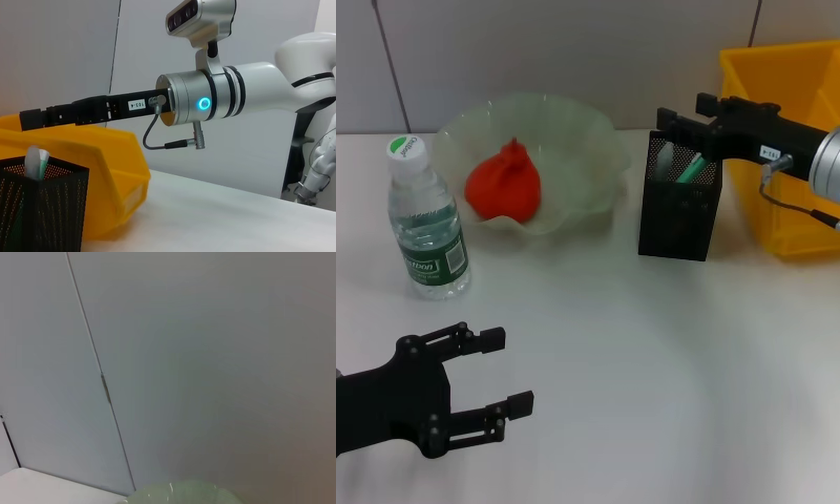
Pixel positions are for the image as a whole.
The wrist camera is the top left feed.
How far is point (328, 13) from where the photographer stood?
2439 mm

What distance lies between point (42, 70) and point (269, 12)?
0.45 metres

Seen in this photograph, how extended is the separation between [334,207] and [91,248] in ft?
7.78

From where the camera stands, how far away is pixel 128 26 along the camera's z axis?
0.88 meters

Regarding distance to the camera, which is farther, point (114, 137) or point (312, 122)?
point (312, 122)

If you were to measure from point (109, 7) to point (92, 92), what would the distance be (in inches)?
7.02

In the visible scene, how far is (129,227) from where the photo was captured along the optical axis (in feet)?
1.81

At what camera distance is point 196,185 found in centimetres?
80.4

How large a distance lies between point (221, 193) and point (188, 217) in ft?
0.55

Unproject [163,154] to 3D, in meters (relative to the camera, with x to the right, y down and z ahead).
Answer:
(-0.009, 0.063, 0.896)

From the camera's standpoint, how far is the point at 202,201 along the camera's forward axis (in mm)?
710

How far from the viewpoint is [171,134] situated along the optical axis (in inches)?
34.95

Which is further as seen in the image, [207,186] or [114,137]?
[207,186]

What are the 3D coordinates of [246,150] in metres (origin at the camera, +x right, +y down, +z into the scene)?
(0.164, 0.051, 0.855)

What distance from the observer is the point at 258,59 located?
0.83 meters

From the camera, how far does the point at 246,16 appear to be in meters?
0.83

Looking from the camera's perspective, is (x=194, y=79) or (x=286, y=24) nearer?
(x=194, y=79)
